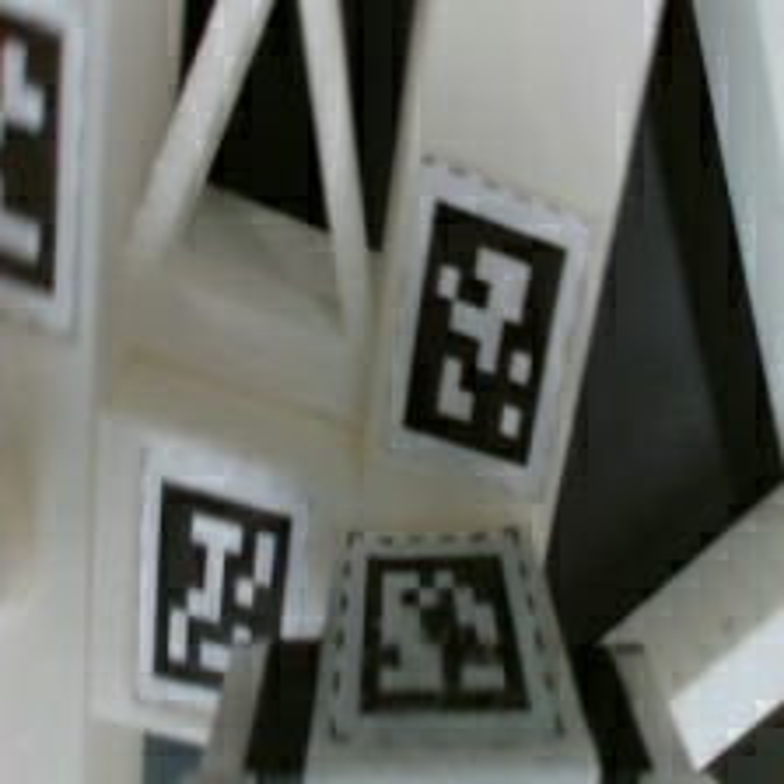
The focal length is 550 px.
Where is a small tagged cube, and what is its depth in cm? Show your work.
Location: (495, 274)
Endpoints: (405, 312), (563, 342)
Apparent span = sqrt((563 - 405)^2 + (342 - 312)^2) = 161 px
Real span ≈ 2.4 cm
Distance = focal length * real span / apparent span = 550 * 2.4 / 161 = 8.2 cm
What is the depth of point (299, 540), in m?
0.09
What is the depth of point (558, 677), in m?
0.06
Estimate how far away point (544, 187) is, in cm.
7.7
